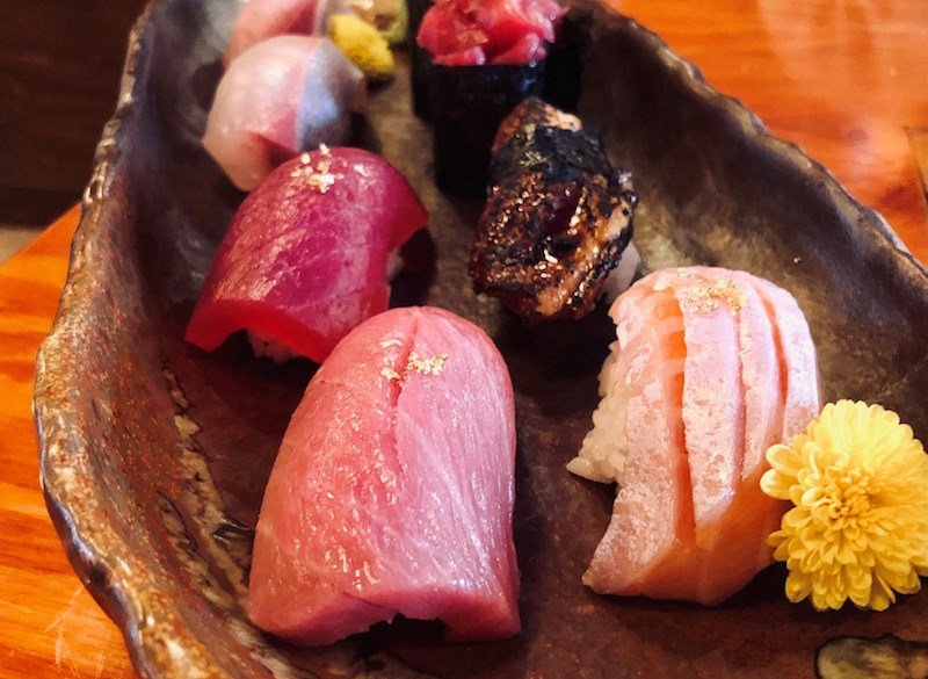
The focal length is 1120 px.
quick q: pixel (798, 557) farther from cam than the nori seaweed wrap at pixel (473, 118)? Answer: No.
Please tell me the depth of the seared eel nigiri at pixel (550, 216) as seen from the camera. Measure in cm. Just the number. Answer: 21.4
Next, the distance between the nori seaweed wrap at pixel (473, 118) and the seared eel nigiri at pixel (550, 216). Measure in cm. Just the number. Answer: 4.4
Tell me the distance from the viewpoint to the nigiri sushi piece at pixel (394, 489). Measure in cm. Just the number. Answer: 17.2
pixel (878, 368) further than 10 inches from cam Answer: No.
